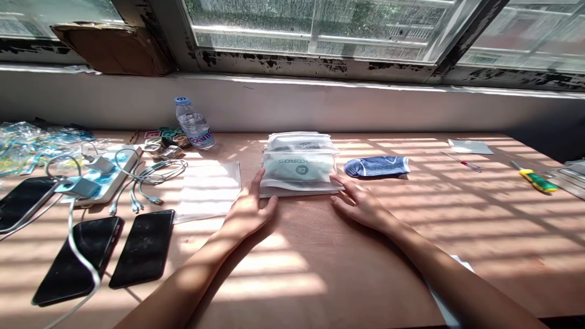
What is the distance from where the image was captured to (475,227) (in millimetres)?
381

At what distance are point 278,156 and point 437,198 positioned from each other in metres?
0.43

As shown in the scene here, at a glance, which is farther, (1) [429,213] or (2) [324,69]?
(2) [324,69]

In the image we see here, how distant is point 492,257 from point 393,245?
191 millimetres

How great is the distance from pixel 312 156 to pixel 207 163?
0.999 feet

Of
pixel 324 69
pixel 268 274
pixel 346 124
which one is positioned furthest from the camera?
pixel 346 124

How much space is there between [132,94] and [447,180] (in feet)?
3.15

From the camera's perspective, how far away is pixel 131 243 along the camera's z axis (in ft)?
1.06

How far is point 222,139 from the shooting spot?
1.885 ft

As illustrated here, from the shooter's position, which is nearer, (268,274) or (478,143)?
(268,274)

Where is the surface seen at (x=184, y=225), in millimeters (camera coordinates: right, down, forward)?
(-227, 170, 359)

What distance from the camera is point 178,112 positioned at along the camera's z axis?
44.0cm

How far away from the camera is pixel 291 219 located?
1.233ft

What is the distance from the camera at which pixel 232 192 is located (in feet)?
1.38

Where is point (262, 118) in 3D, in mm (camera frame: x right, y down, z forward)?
(-105, -213, 576)

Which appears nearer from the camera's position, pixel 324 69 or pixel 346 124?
pixel 324 69

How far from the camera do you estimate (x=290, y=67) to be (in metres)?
0.49

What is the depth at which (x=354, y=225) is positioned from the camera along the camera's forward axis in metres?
0.37

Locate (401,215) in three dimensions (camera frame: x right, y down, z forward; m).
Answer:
(0.249, 0.153, 0.393)

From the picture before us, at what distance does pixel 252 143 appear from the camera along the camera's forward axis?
572 mm

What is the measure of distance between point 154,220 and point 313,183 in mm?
352

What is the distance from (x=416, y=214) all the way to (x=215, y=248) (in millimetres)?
427

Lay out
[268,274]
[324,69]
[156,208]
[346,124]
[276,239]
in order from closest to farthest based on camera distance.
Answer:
[268,274], [276,239], [156,208], [324,69], [346,124]
